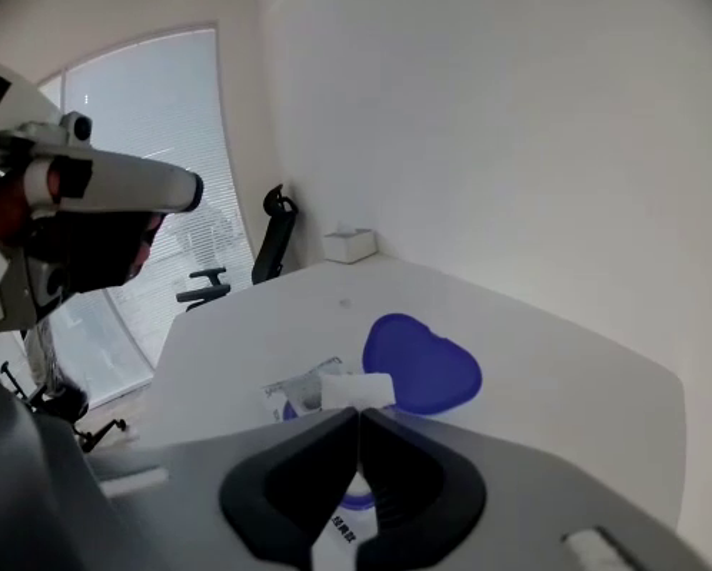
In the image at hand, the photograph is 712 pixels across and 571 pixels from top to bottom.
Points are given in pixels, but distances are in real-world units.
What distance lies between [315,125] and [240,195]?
0.793 meters

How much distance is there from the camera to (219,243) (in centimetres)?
129.2

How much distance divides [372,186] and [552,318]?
1.680ft

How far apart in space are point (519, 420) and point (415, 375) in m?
0.128

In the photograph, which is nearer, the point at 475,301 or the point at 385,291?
the point at 475,301

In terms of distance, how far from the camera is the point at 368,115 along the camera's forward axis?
475mm

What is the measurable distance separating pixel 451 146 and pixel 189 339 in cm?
60.5

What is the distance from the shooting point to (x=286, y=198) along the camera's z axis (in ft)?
3.603

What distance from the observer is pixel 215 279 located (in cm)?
116.1

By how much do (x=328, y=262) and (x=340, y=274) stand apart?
10.9cm

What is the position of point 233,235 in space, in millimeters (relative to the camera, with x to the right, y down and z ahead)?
(-808, -341, 1316)

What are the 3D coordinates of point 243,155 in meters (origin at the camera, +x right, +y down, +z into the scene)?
(-0.705, -0.831, 1.181)

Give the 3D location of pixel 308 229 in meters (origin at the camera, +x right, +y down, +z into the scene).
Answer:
(-0.247, -0.290, 1.092)

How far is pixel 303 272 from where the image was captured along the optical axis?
574mm

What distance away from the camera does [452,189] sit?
1.217 ft

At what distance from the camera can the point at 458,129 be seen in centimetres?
31.2

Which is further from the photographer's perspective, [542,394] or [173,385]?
[173,385]

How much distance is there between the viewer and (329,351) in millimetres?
286

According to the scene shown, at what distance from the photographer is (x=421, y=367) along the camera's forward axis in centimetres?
15.7

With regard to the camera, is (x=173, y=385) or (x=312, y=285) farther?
(x=312, y=285)

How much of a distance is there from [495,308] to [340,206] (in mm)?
600

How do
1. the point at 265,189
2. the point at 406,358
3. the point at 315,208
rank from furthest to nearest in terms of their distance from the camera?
the point at 265,189 > the point at 315,208 > the point at 406,358

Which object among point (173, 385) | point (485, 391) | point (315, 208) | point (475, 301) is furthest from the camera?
point (315, 208)
